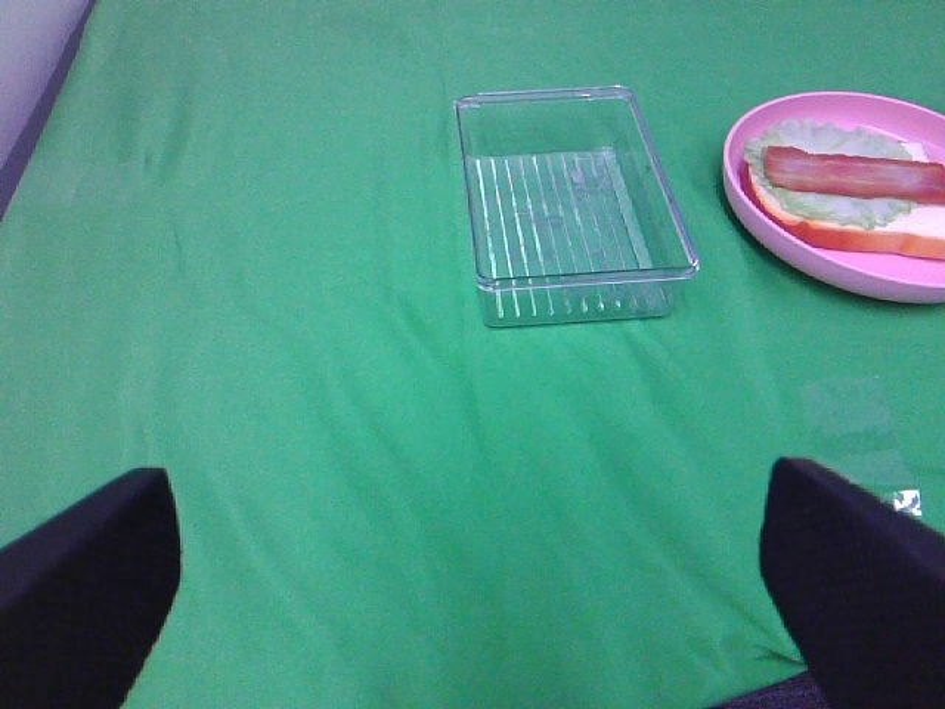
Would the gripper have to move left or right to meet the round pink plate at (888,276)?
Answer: I'm going with right.
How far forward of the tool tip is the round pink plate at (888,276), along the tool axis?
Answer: About 32.6 cm along the axis.
